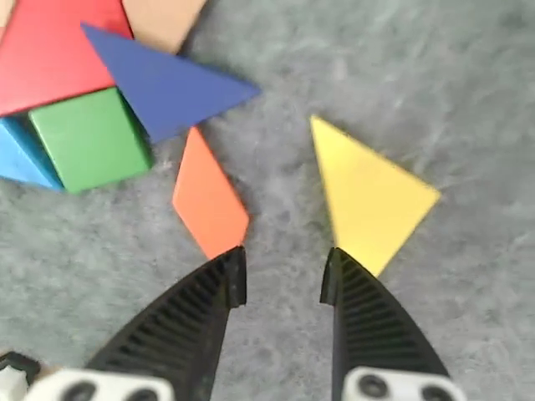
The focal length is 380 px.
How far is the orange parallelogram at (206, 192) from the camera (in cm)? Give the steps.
True size ~ 2.7 cm
Opposite edges: (176, 211), (228, 179)
Apparent size = sqrt((228 - 176)**2 + (211 - 179)**2) = 61 px
Depth = focal length * true size / apparent size = 380 * 2.7 / 61 = 16.8 cm
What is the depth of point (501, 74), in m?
0.165
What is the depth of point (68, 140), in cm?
15.0
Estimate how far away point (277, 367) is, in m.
0.209
